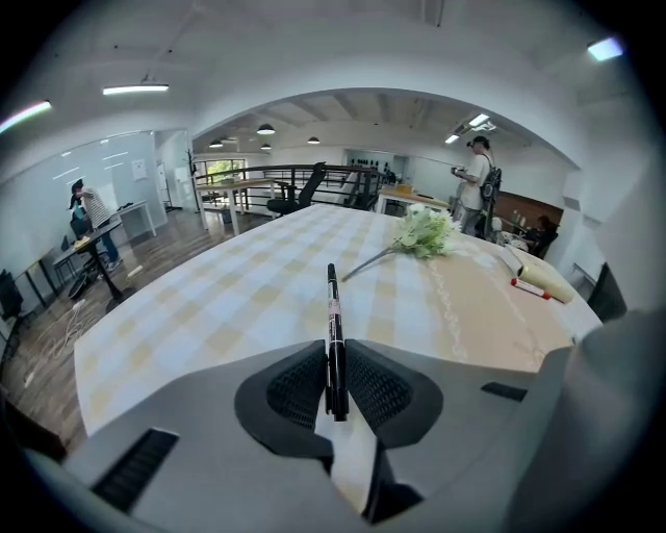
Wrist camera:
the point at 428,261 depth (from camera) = 315 millimeters
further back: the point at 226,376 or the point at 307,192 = the point at 307,192
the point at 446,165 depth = 3691 millimeters
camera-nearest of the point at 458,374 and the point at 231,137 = the point at 458,374
